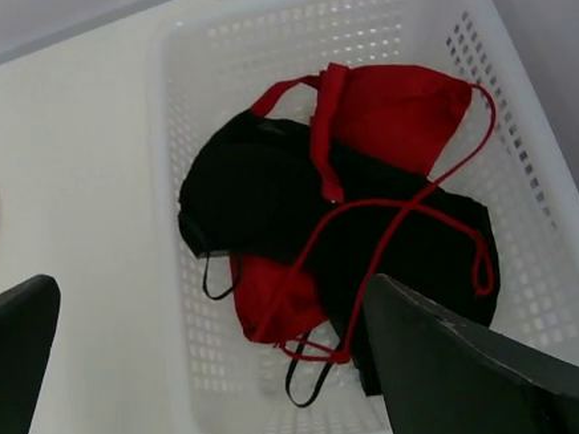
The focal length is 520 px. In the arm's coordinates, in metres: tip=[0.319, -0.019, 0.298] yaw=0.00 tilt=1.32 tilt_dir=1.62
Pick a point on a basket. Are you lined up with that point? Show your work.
Basket: pixel (541, 130)
Going straight down, the gripper lands at: (287, 396)
Offset right in the image ~ 0.180 m
Offset up in the image ~ 0.145 m
Image right, in the arm's axes = (cos(yaw), sin(yaw)) = (cos(0.00), sin(0.00)) = (1.000, 0.000)
Image up, in the arm's axes = (-sin(yaw), cos(yaw)) = (0.000, 1.000)
Move = offset right * image right + offset up * image up = 0.180 * (1.000, 0.000) + 0.145 * (0.000, 1.000) = (0.180, 0.145) m
Target = tip + move = (0.319, -0.019) + (0.180, 0.145) = (0.499, 0.126) m
Distance to move = sqrt(0.180**2 + 0.145**2) = 0.231 m
Lined up (within 0.02 m)? 0.231 >= 0.02, so no
